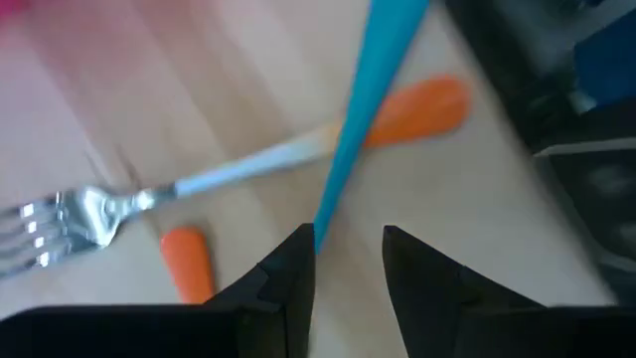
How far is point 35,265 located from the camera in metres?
0.134

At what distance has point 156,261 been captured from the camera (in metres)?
0.131

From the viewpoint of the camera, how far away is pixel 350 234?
0.411 feet

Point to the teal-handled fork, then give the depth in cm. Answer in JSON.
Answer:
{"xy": [363, 109], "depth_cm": 11.7}

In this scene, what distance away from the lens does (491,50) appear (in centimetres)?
11.2

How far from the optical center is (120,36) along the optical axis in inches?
5.00

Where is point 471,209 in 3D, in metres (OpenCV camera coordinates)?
(0.056, 0.010, 0.119)

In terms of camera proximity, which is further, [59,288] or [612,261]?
[59,288]

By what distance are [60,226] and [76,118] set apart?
0.045 meters

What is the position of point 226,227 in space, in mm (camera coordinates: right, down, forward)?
(-38, 18, 129)

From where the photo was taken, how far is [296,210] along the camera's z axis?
0.128 metres

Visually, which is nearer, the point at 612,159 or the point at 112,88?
the point at 612,159

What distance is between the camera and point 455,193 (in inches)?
4.68

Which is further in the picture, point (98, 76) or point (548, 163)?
point (98, 76)

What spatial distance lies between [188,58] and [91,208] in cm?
7.3

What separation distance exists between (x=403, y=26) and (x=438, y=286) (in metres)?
0.090

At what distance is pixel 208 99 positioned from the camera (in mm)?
127
